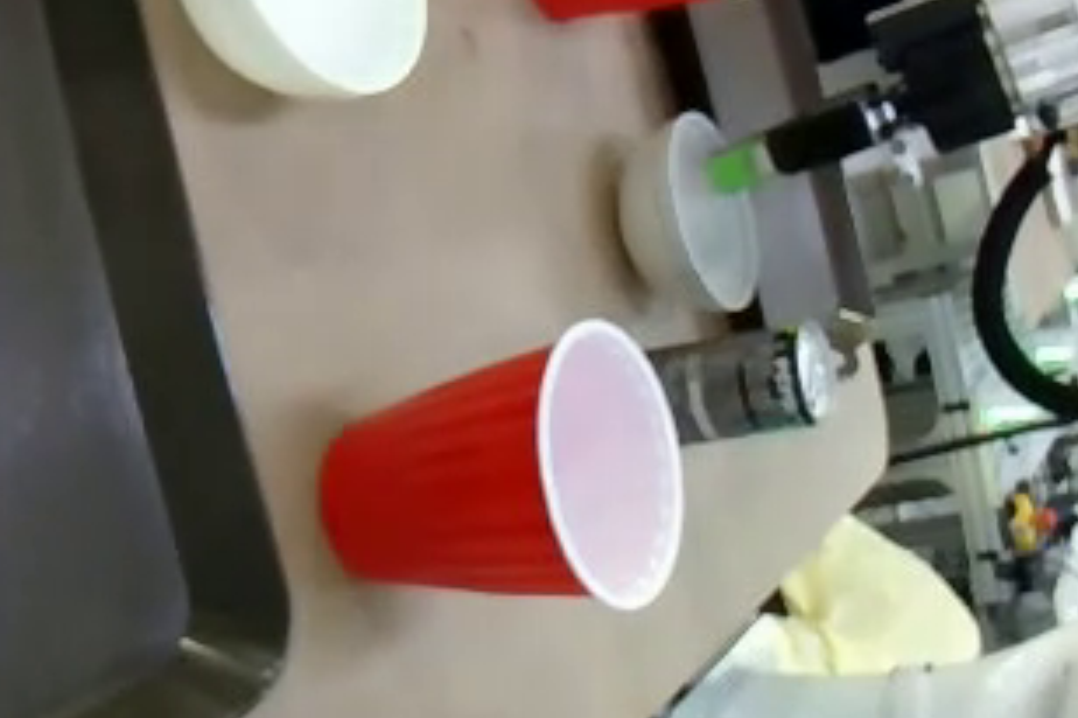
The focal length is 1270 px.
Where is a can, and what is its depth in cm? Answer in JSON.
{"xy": [761, 380], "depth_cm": 58.7}
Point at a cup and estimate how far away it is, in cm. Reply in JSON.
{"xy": [519, 478], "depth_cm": 39.2}
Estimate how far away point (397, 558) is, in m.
0.443
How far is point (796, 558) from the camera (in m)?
0.869
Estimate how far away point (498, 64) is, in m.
0.620
